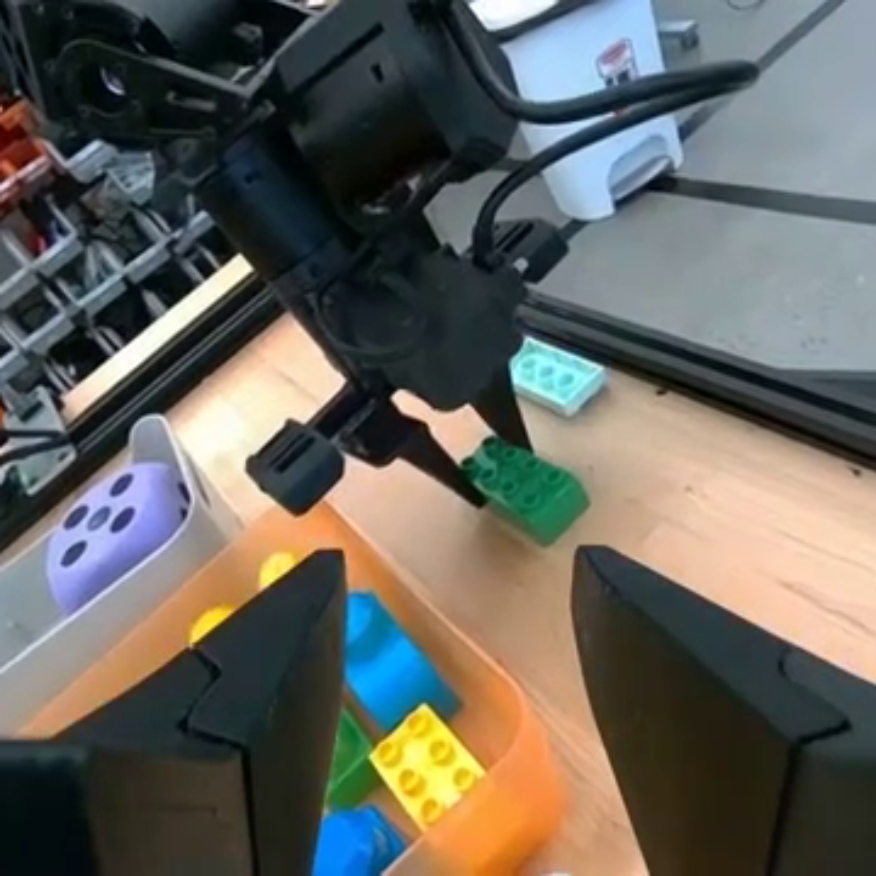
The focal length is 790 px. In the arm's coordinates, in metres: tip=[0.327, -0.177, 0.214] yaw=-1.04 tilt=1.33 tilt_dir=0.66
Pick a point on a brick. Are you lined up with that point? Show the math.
Brick: at (531, 487)
Spot straight below the gripper: below the picture
Gap right in the picture ≈ -0.022 m
Gap up in the picture ≈ 0.216 m
Picture right, in the arm's axes = (cos(yaw), sin(yaw)) = (cos(-1.04), sin(-1.04)) = (0.506, -0.862)
Picture up, in the arm's axes = (-sin(yaw), cos(yaw)) = (0.862, 0.506)
Move = gap right × picture right + gap up × picture up = -0.022 × (0.506, -0.862) + 0.216 × (0.862, 0.506) = (0.175, 0.128) m
New position = tip + move = (0.327, -0.177) + (0.175, 0.128) = (0.502, -0.049) m
Length of the move = √(0.175² + 0.128²) = 0.217 m
Lined up (within 0.02 m)? 0.217 ≥ 0.02, so no
